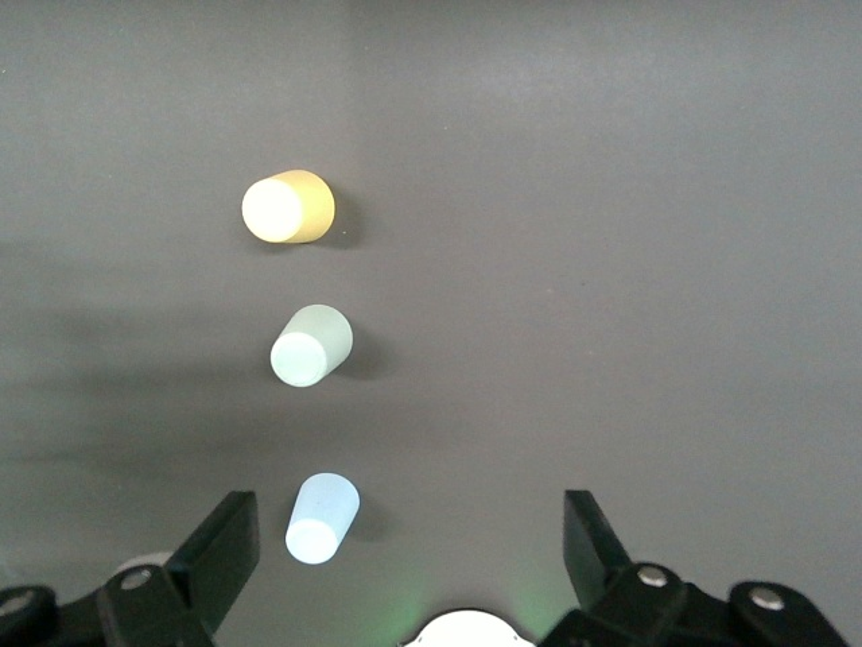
the blue cup estimated length: 10.4 cm
the blue cup width: 6.7 cm
